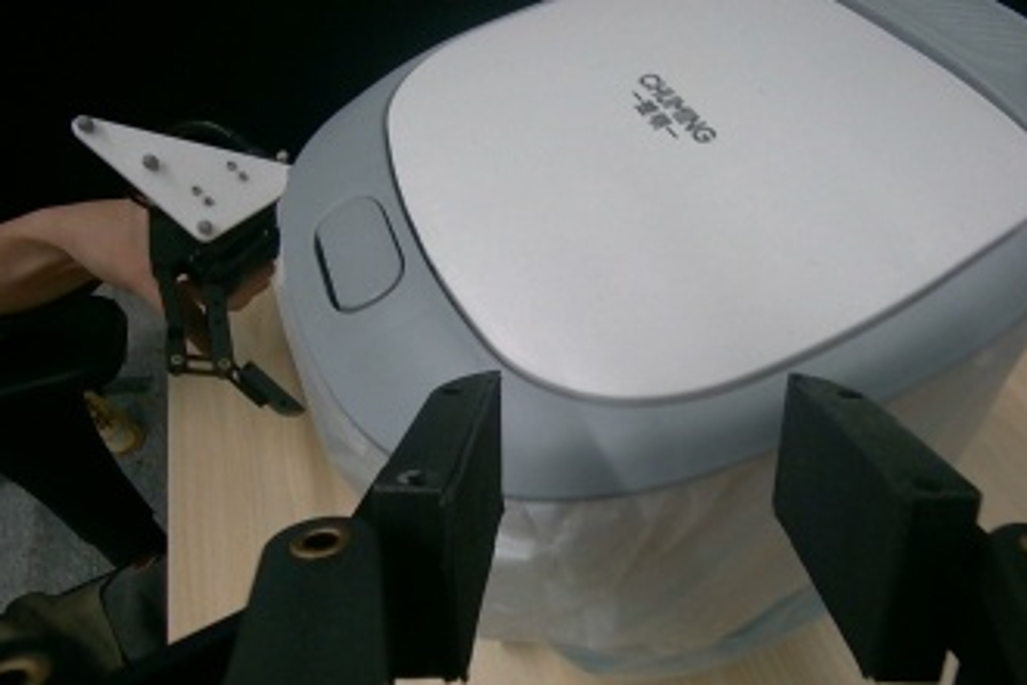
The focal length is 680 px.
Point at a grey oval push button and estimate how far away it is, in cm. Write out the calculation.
Location: (359, 250)
Edges: (322, 266), (393, 242)
Span in the image = sqrt((393 - 322)^2 + (266 - 242)^2) = 75 px
Actual span: about 2.0 cm
Distance = focal length * actual span / span in the image = 680 * 2.0 / 75 = 18.1 cm
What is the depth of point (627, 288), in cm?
15.0
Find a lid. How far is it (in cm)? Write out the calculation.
Location: (701, 172)
Edges: (440, 274), (944, 68)
Span in the image = sqrt((944 - 440)^2 + (274 - 68)^2) = 544 px
Actual span: about 14.4 cm
Distance = focal length * actual span / span in the image = 680 * 14.4 / 544 = 18.0 cm
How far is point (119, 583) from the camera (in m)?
0.50
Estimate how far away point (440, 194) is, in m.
0.18
